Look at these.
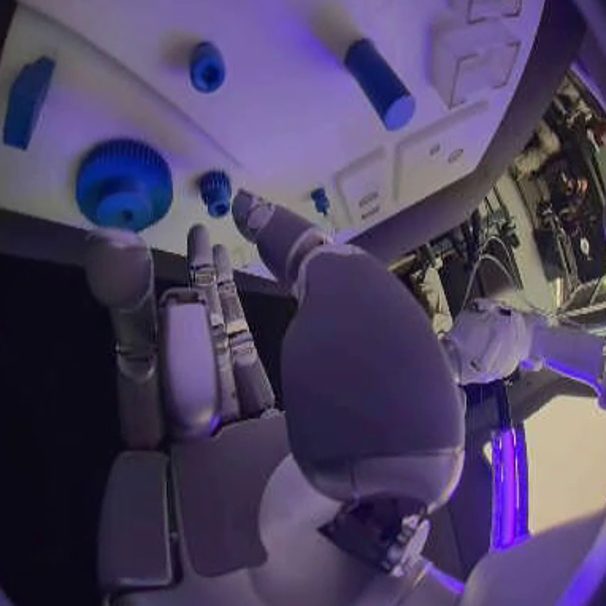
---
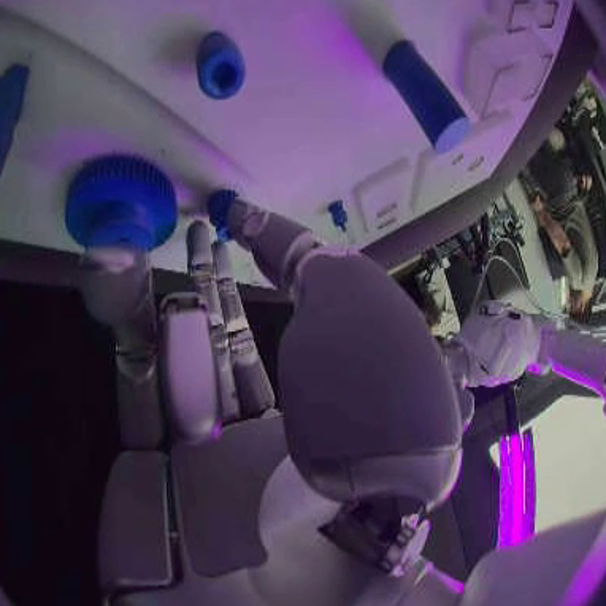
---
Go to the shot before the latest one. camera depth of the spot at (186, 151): 103 millimeters
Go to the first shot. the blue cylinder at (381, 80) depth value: 67 millimeters
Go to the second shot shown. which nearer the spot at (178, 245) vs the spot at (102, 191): the spot at (102, 191)
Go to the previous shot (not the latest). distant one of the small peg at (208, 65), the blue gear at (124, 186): the blue gear
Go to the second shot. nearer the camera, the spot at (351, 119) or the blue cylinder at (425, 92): the blue cylinder at (425, 92)
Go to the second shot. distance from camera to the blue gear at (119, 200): 69 millimeters
